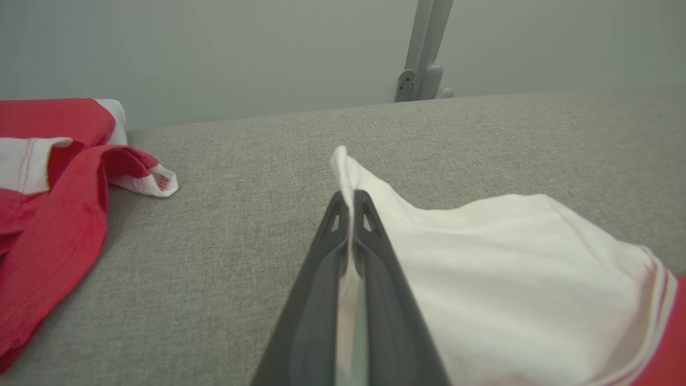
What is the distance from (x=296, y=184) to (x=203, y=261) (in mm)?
64

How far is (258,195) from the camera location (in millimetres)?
155

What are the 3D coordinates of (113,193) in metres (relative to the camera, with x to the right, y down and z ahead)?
(-0.138, 0.004, 0.154)

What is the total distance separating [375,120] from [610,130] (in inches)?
7.71

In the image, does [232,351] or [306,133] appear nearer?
[232,351]

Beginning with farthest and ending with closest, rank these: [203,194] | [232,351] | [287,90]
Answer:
1. [287,90]
2. [203,194]
3. [232,351]

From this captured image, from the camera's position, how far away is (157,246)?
133 millimetres

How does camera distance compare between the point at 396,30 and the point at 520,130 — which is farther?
the point at 396,30

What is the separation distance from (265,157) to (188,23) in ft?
0.93

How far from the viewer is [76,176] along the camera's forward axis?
0.13 m

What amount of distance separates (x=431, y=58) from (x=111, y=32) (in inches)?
17.79

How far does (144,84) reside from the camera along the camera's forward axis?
1.235ft

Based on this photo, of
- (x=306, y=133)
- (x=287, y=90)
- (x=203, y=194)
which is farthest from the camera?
(x=287, y=90)

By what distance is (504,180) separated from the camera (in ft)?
0.55

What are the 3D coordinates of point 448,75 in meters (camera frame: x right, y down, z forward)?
(0.188, -0.198, 0.464)

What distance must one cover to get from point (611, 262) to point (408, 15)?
1.269ft

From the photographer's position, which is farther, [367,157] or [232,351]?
[367,157]

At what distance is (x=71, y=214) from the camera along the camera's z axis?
0.13m

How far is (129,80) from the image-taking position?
36.4 cm

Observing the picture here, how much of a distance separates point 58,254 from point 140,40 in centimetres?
32.9

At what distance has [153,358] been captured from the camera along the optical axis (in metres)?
0.10

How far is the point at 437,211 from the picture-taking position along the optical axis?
0.15 meters

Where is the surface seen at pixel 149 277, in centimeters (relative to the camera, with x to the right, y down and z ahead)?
(-9.2, 4.3, 12.3)
